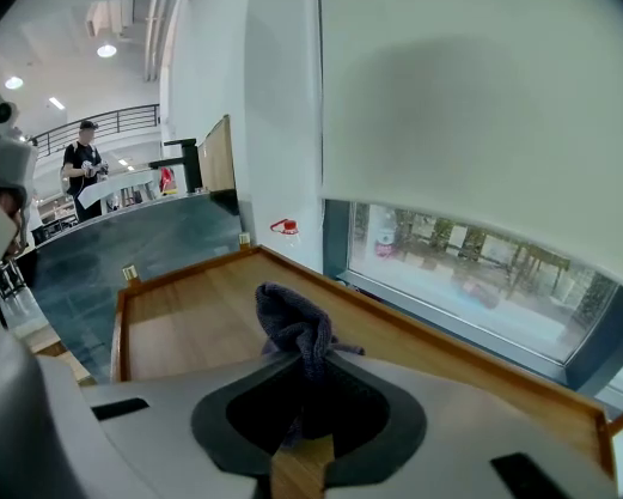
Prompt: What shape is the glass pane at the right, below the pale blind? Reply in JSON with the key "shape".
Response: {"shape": "rectangular"}

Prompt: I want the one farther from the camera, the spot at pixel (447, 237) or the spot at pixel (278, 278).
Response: the spot at pixel (447, 237)

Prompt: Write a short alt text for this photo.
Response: Robot gripper holding a dark cloth

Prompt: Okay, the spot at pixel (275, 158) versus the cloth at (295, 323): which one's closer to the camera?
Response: the cloth at (295, 323)

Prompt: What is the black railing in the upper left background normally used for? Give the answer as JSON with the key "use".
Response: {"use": "keeping people from falling off a raised level"}

